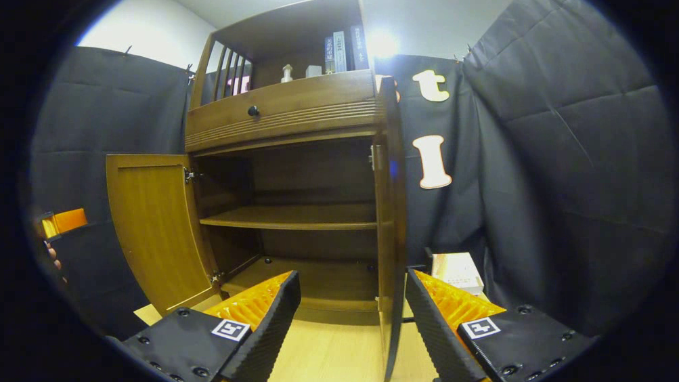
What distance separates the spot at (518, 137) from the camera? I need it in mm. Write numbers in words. seven hundred eight millimetres
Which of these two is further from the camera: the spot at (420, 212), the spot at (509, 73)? the spot at (420, 212)
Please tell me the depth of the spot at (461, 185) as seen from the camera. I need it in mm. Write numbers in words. one thousand forty-one millimetres
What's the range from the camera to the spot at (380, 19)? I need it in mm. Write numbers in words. one thousand seventy-seven millimetres
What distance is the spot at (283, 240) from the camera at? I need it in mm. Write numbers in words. eight hundred eighty-three millimetres
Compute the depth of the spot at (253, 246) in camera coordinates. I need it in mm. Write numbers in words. eight hundred thirty-six millimetres
